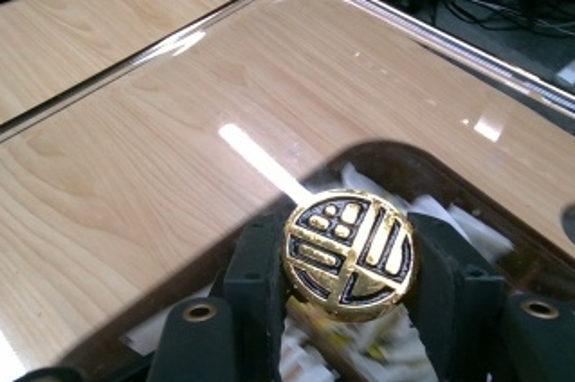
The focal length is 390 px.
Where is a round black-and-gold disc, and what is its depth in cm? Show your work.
Pixel: (350, 263)
Edges: (350, 190), (350, 319)
Span in the image = 319 - 190 = 129 px
True span: about 3.2 cm
Depth = focal length * true span / span in the image = 390 * 3.2 / 129 = 9.7 cm
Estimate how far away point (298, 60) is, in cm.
38.4
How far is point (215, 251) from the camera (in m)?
0.200
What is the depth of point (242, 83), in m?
0.361
